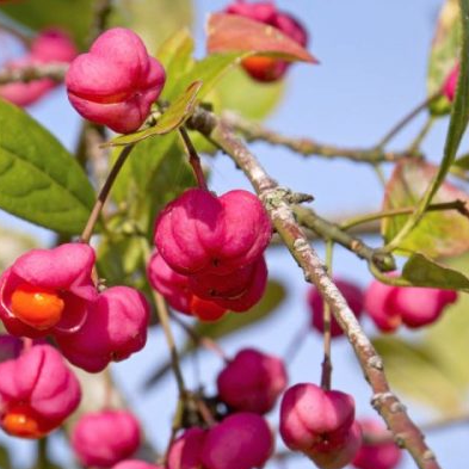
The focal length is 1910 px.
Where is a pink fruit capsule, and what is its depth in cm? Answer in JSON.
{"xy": [115, 81], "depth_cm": 23.1}
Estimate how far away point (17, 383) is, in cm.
25.8
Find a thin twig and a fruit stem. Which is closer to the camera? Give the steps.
Thin twig: at (304, 143), depth: about 30.1 cm
Fruit stem: at (104, 193), depth: about 24.1 cm
Comparison: 24.1 < 30.1
Closer to the camera: fruit stem
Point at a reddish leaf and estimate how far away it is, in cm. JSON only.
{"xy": [252, 38], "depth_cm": 26.6}
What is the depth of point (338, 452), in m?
0.249
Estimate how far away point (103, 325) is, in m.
0.237
